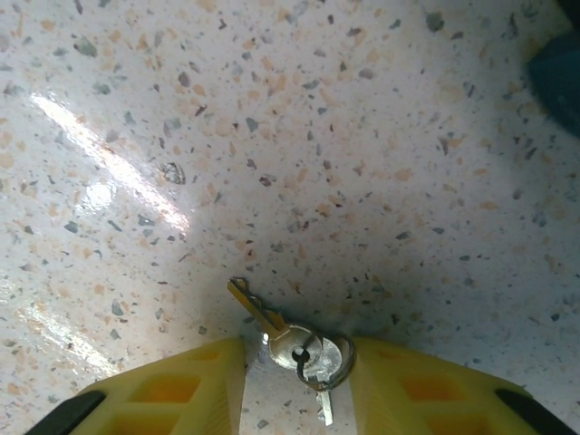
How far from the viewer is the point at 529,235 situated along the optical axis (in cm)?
8.3

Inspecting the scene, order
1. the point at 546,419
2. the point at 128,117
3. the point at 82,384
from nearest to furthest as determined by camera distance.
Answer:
1. the point at 546,419
2. the point at 128,117
3. the point at 82,384

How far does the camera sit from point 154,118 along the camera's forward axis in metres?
0.075

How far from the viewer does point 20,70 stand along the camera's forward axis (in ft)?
0.239

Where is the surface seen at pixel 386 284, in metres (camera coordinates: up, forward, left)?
(-0.015, 0.087, -0.023)

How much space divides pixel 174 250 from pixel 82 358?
42mm

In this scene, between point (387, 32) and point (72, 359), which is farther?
point (72, 359)

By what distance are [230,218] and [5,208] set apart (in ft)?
0.172

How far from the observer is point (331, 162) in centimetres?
7.8

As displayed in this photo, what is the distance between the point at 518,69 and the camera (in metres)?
0.072

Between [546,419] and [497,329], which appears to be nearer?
[546,419]

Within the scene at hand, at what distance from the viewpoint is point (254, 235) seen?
83 mm

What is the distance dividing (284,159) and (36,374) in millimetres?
89

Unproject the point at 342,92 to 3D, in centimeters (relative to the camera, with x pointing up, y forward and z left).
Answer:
(2.7, 7.4, -1.1)

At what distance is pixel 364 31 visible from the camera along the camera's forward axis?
0.231 ft

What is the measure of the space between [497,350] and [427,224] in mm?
41

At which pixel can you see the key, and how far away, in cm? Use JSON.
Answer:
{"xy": [289, 343], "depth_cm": 8.9}

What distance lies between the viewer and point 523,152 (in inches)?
3.04
